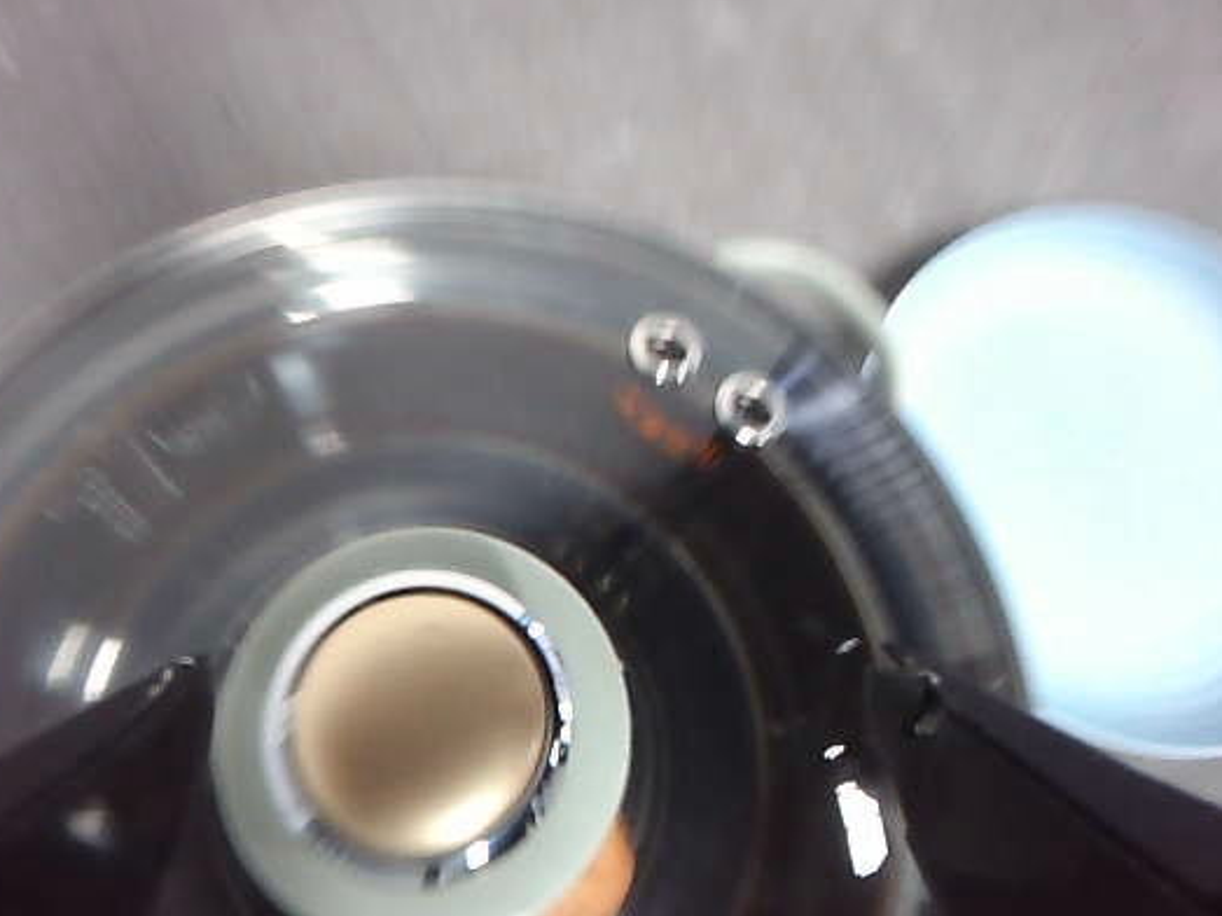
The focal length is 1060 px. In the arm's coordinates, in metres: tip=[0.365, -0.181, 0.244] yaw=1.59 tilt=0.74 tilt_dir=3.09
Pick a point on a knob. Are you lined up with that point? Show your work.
Knob: pixel (421, 725)
Where the gripper would land, going straight down: (530, 721)
Error right in the picture ≈ -0.017 m
Error up in the picture ≈ -0.001 m
Picture right, in the arm's axes = (cos(yaw), sin(yaw)) = (cos(1.59), sin(1.59)) = (-0.019, 1.000)
Picture up, in the arm's axes = (-sin(yaw), cos(yaw)) = (-1.000, -0.019)
Move = error right * picture right + error up * picture up = -0.017 * (-0.019, 1.000) + (-0.001) * (-1.000, -0.019) = (0.001, -0.017) m
Goal = tip + move = (0.365, -0.181) + (0.001, -0.017) = (0.366, -0.198) m
Length of the move = sqrt(0.001^2 + (-0.017)^2) = 0.017 m
Lined up (within 0.02 m)? 0.017 < 0.02, so yes
